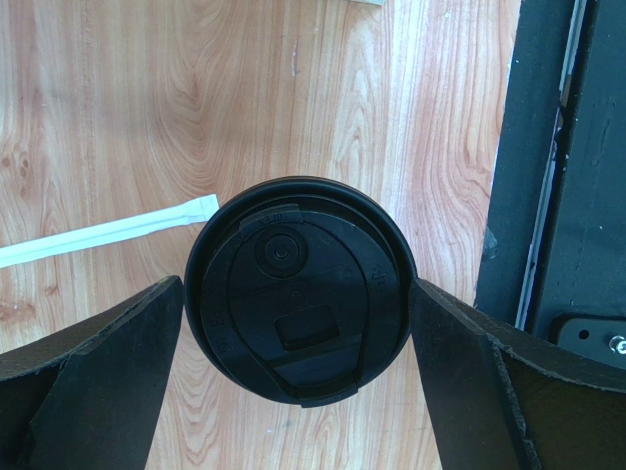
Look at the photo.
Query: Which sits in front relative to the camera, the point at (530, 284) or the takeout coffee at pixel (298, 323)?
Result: the takeout coffee at pixel (298, 323)
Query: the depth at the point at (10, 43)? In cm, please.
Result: 22 cm
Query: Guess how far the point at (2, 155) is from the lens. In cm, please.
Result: 23 cm
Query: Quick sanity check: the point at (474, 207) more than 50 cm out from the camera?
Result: no
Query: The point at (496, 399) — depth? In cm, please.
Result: 9 cm
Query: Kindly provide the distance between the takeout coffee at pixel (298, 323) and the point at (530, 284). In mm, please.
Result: 184 mm
